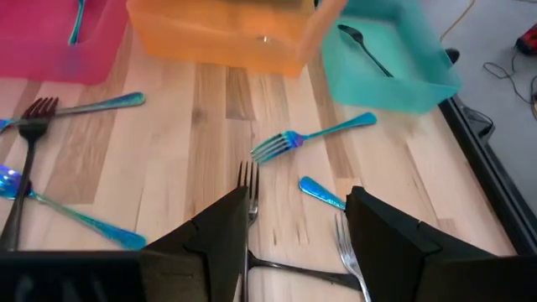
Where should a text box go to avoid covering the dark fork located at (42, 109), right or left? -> right
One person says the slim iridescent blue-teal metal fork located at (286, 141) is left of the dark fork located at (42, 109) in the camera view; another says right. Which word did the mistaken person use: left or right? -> left
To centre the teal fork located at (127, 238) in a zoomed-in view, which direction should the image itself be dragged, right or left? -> right
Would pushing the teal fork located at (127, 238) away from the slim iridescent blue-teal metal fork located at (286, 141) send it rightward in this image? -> no
